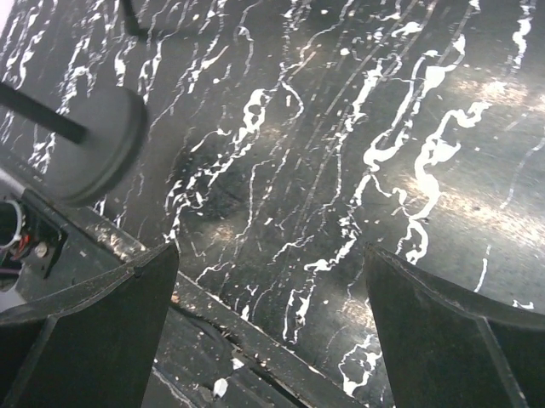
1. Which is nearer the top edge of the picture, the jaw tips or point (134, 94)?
Point (134, 94).
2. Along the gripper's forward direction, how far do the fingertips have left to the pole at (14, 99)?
0.120 meters.
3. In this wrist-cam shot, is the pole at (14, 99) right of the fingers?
No.
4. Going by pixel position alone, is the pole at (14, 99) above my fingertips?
Yes.
